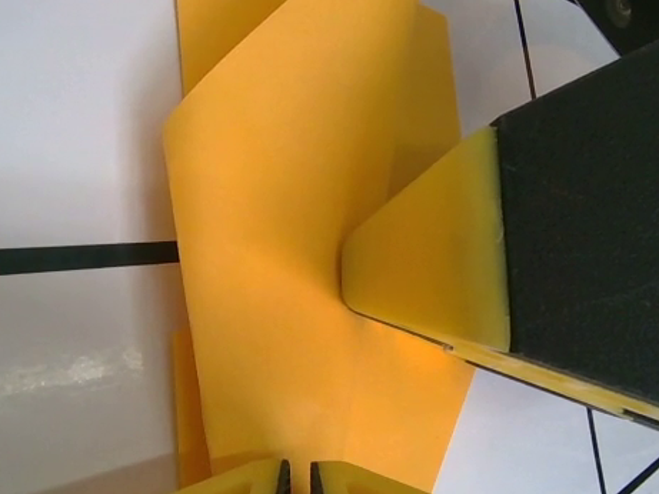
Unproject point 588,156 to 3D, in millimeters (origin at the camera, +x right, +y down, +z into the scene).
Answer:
(37, -13, 84)

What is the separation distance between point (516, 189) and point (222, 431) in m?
0.063

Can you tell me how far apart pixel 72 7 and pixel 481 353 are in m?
0.093

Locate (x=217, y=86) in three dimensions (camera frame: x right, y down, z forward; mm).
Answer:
(-21, -30, 105)

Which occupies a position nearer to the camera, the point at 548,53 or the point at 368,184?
the point at 368,184

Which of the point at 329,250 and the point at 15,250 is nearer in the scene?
the point at 15,250

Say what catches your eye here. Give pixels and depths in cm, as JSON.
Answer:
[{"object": "sheet", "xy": [268, 263], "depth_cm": 10.7}]

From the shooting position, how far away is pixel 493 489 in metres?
0.155

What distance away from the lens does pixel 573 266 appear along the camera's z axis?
0.268ft

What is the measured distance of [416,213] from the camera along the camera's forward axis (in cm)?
9.8

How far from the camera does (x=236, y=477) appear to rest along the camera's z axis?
0.264 feet

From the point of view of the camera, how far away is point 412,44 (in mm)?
165

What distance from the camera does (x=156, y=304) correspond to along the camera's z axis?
0.097m

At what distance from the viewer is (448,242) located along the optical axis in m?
0.091

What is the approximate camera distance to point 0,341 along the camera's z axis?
0.079m

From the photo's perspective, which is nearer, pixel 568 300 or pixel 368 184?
pixel 568 300

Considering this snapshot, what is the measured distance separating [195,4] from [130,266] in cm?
5.6
